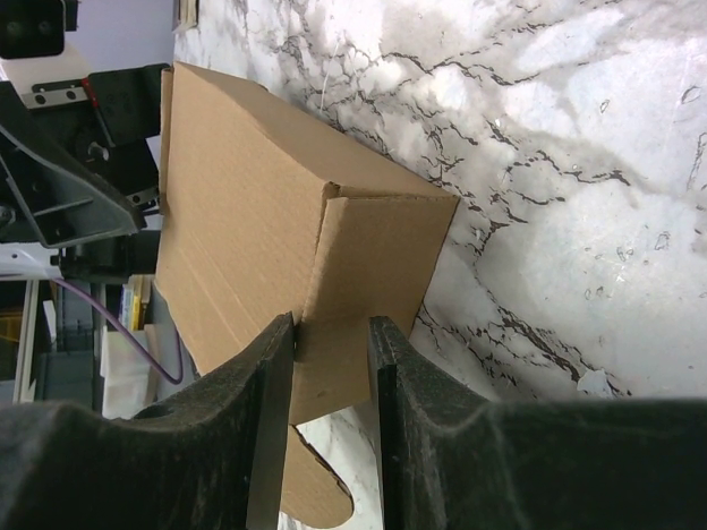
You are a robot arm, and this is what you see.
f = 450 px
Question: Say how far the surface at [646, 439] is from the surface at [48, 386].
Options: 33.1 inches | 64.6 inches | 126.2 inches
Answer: 126.2 inches

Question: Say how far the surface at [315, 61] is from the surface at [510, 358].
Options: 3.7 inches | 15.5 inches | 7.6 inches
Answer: 7.6 inches

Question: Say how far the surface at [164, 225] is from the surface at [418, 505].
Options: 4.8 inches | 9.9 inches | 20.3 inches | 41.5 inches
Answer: 9.9 inches

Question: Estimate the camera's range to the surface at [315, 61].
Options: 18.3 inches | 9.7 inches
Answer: 9.7 inches

